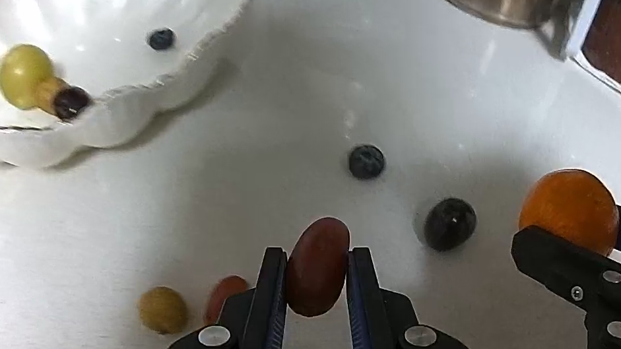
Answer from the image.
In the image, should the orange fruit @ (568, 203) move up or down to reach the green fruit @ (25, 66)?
Up
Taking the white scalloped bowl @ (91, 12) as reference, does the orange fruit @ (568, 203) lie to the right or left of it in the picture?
Right
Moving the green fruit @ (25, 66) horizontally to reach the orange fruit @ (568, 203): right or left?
Right
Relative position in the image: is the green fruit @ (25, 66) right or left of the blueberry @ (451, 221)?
Left
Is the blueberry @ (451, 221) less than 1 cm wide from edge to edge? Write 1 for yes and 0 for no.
0
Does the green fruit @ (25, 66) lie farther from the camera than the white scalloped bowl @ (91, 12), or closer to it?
Closer
